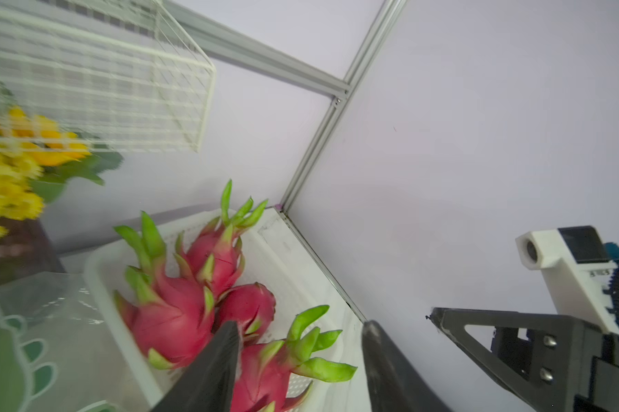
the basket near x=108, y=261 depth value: 33.5 centimetres
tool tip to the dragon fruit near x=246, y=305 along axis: 20.9 centimetres
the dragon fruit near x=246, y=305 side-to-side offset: left by 9.6 centimetres
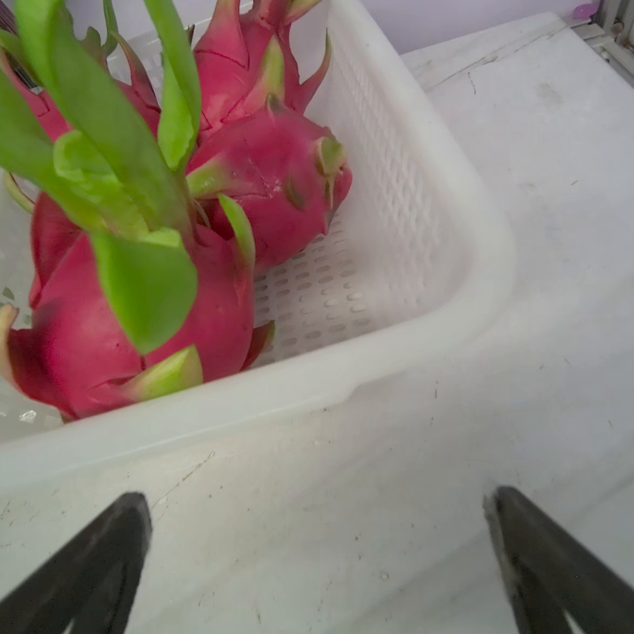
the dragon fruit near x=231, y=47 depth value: 25.1 centimetres
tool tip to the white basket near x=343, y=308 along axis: 15.1 centimetres
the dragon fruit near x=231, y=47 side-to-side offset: left by 5.9 centimetres
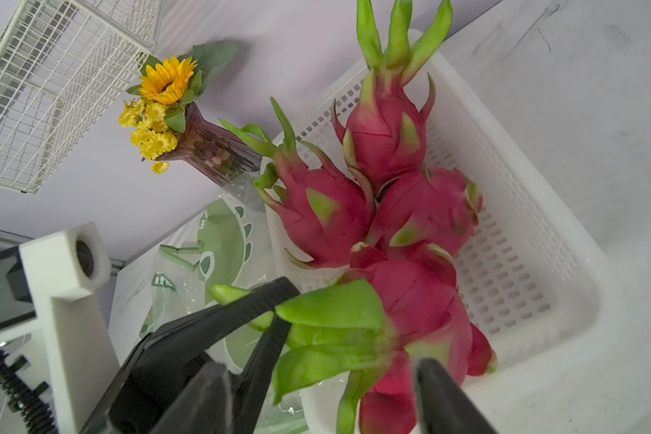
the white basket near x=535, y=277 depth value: 32.6 centimetres
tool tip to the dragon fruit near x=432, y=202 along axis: 22.0 centimetres
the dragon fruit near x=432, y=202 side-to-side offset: right by 10.5 centimetres
